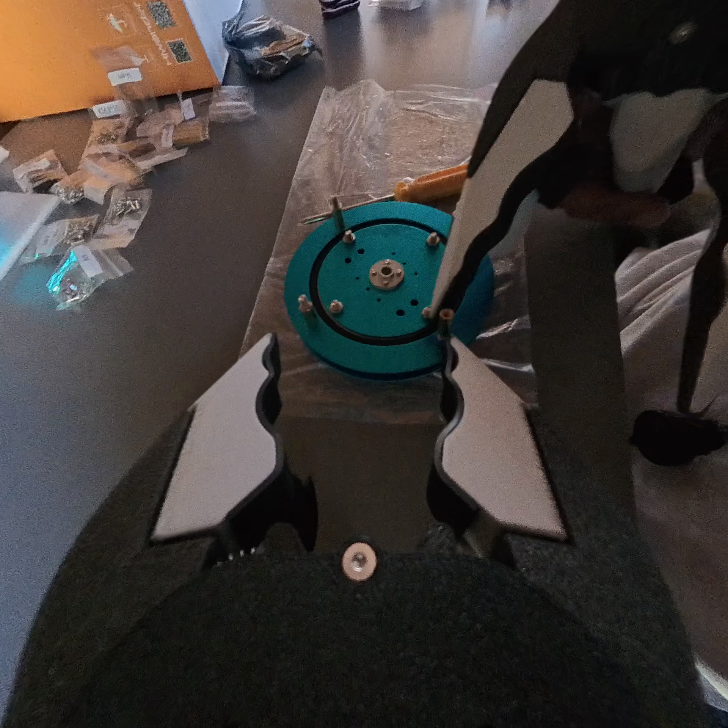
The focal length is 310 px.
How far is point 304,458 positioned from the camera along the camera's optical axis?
0.17 m

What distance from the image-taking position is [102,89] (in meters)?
0.31

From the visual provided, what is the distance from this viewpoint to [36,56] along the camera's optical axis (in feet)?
0.93

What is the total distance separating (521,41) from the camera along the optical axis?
30.2 centimetres

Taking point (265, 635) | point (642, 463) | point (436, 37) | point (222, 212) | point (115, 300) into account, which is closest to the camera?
point (265, 635)

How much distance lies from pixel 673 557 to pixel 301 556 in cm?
19.4

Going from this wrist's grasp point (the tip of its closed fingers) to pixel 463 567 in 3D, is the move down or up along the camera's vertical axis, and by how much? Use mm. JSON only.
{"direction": "down", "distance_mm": 48}

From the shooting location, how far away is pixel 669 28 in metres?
0.10

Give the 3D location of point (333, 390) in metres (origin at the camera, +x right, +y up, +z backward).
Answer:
(-0.018, -0.015, -0.180)

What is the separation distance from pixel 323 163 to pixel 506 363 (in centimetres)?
21.6

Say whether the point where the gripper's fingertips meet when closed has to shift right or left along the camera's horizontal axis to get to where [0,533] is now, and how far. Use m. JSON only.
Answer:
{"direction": "left", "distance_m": 0.197}

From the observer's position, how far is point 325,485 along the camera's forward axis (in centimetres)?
16.0

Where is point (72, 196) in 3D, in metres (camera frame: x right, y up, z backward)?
(-0.255, 0.147, -0.267)

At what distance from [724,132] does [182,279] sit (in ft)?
0.90

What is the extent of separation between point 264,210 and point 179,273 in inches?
3.24

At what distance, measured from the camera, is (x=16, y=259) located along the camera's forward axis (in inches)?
9.77

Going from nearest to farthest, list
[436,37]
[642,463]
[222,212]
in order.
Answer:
[642,463], [222,212], [436,37]

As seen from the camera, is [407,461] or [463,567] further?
[407,461]

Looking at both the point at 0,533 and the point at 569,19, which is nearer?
the point at 569,19

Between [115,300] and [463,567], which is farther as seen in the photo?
[115,300]

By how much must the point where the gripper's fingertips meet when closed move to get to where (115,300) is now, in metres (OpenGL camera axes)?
(-0.181, 0.032, -0.070)

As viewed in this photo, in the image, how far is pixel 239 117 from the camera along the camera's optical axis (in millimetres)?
294

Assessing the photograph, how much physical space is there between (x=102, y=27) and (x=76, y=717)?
1.500 feet

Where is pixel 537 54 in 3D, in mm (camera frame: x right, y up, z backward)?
(68, 121, -120)

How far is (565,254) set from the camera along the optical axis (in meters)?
0.20

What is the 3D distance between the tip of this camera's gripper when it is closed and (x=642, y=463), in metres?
0.16

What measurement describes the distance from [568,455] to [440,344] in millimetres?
86
